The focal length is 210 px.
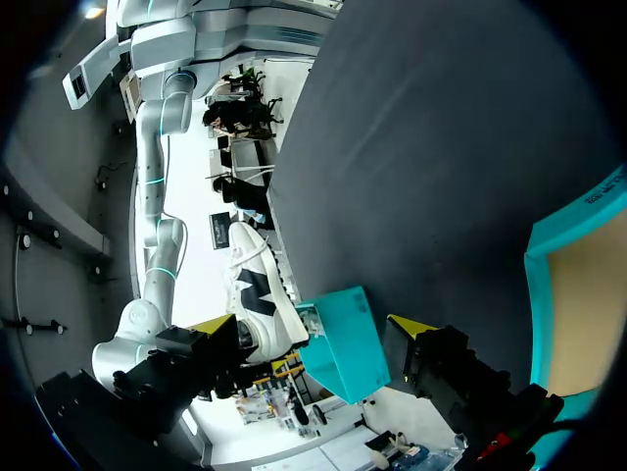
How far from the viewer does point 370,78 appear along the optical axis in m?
0.322

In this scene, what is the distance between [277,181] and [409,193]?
0.771 m

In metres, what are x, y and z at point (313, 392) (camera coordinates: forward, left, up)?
(2.829, -0.042, -2.557)

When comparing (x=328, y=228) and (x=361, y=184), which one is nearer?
(x=361, y=184)

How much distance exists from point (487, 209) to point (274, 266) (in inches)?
14.24

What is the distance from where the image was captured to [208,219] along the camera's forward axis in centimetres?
323.4

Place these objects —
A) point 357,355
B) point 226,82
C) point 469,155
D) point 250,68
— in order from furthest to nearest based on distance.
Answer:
point 250,68 > point 226,82 > point 357,355 > point 469,155

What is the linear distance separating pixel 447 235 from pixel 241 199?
2.216m

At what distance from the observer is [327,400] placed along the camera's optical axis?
216.6 centimetres

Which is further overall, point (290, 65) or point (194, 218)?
point (194, 218)

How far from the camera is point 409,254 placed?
14.23 inches

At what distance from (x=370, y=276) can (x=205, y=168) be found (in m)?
4.007

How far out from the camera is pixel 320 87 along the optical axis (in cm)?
48.3

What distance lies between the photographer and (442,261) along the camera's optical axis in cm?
29.6

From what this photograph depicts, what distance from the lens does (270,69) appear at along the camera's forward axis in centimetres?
285.7

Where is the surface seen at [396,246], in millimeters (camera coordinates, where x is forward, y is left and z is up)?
(393, -171, -12)

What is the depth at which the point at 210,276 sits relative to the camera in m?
2.971

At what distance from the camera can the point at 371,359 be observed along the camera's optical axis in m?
0.460

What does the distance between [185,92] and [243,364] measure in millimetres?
761

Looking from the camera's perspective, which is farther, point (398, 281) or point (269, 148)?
point (269, 148)

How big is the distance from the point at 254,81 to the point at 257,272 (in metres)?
4.881

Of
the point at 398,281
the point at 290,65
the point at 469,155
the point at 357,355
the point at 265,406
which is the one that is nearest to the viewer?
the point at 469,155

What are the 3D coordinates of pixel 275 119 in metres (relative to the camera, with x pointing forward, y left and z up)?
(3.040, 0.604, 2.051)
